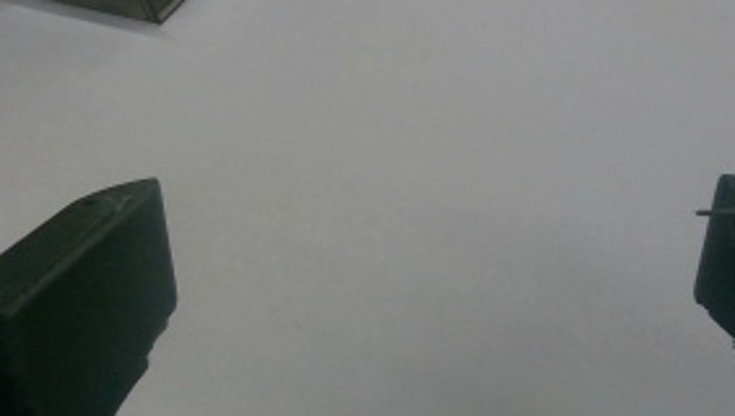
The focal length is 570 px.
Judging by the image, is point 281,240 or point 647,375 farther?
point 281,240

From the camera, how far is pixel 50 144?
240 mm

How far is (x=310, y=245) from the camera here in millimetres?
201

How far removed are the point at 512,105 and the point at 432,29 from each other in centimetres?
6.6

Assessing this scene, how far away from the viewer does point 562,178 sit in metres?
0.214

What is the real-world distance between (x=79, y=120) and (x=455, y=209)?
6.55 inches

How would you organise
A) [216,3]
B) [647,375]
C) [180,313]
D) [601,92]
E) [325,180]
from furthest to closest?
[216,3]
[601,92]
[325,180]
[180,313]
[647,375]

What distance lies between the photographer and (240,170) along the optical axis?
22.5 cm

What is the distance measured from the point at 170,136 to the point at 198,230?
0.177ft

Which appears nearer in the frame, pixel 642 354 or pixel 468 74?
pixel 642 354

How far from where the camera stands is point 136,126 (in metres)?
0.244

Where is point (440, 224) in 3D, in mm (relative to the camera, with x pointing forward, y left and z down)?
(203, -26, 6)

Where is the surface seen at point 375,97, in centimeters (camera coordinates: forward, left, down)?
(24.8, -0.4, -4.9)

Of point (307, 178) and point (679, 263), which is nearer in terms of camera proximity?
point (679, 263)

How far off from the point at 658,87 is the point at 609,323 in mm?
125

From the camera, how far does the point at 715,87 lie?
242mm

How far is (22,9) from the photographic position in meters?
0.307

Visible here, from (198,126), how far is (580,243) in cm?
16.1

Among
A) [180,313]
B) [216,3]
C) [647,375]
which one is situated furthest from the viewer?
[216,3]

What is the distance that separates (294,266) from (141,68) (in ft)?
0.456

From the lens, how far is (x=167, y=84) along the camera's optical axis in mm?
261

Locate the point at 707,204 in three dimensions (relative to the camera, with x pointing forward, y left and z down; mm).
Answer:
(203, -126, -1)

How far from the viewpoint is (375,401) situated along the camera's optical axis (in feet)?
0.540
